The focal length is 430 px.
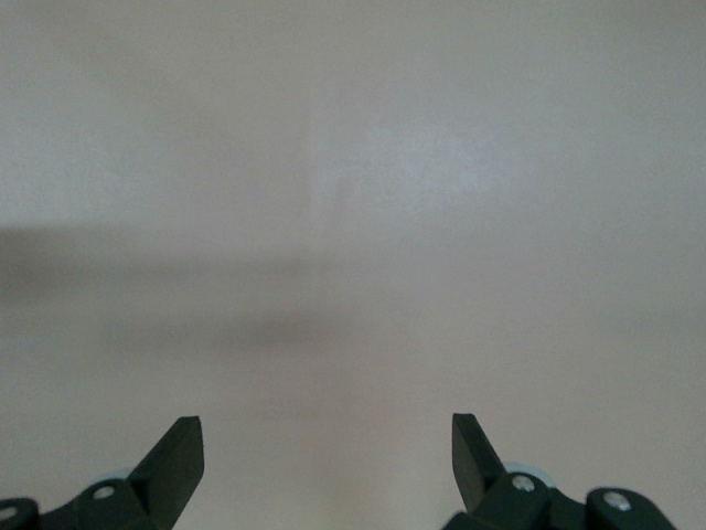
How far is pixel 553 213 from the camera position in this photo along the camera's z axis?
586 mm

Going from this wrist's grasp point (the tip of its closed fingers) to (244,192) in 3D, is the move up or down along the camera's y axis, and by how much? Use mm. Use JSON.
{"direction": "up", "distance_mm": 161}

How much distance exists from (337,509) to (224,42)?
27.24 inches

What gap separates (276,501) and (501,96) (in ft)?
2.210

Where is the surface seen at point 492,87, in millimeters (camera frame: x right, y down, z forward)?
(181, -236, 561)

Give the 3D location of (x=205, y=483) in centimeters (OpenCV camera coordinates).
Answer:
(-23.0, 33.2, 65.0)

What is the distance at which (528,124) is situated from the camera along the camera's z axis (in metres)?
0.568

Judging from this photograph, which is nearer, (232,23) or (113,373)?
(232,23)

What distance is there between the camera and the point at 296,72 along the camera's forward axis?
0.561 meters

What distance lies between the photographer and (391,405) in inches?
24.78

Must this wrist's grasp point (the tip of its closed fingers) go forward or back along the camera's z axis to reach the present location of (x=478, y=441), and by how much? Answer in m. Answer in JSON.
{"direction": "back", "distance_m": 0.038}

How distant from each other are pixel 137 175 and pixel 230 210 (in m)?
0.136

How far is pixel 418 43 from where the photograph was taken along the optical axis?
1.814ft

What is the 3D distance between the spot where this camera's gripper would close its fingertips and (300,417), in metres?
0.503

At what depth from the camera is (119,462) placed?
0.647 metres

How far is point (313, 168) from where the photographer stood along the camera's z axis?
580 mm

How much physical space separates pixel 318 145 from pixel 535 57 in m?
0.307

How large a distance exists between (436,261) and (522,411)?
0.261m

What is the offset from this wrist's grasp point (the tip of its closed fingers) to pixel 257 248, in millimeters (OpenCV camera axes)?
(-127, -85, 434)

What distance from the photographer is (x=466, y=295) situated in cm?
60.4

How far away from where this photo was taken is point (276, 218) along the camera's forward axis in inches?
23.26

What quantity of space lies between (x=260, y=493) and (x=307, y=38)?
25.94 inches

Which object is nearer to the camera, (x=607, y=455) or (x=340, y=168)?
(x=340, y=168)

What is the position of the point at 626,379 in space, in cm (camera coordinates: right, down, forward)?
(39.5, 16.5, 61.9)
